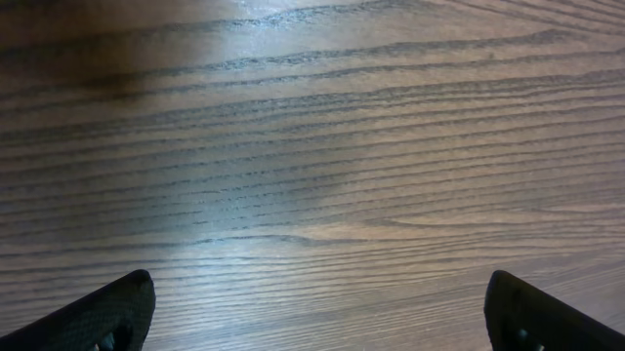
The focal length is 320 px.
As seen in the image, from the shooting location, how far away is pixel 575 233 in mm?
277

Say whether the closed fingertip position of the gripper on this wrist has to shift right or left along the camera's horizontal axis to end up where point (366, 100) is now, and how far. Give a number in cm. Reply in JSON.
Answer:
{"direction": "right", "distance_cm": 2.8}

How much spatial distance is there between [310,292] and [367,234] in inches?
2.13

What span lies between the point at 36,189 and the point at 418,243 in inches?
8.26

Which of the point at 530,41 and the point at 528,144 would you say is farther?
the point at 528,144

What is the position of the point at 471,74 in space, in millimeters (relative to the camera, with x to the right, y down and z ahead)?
(85, -55, 170)

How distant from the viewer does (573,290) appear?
1.062 feet

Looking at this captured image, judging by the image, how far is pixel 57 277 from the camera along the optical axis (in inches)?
5.85

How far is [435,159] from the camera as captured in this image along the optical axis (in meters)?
0.189

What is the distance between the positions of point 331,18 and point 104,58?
9.1cm

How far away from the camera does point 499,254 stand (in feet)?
0.834

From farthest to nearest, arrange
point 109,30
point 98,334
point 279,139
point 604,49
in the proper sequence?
point 604,49
point 279,139
point 109,30
point 98,334

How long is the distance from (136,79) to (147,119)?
0.053ft

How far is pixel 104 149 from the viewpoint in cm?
13.1

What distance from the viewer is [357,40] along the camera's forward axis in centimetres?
14.3

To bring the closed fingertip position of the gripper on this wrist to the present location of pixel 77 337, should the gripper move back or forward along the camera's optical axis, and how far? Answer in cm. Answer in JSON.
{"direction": "back", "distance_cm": 2.8}

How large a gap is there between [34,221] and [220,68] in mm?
104

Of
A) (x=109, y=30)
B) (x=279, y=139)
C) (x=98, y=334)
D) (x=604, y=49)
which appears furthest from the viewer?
(x=604, y=49)

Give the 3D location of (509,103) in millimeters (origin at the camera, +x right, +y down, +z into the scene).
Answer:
(117, -43, 187)

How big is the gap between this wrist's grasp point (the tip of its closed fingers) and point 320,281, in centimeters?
11.4

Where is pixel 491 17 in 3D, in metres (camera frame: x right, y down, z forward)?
(0.090, -0.081, 0.159)

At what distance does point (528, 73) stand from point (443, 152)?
0.066 meters

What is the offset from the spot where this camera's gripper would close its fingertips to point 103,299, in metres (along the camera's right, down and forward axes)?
(-0.049, -0.004, -0.020)

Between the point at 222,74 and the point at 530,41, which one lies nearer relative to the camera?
the point at 222,74

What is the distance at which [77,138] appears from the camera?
0.126 meters

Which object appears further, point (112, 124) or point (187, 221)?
point (187, 221)

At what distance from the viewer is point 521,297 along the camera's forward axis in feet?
0.246
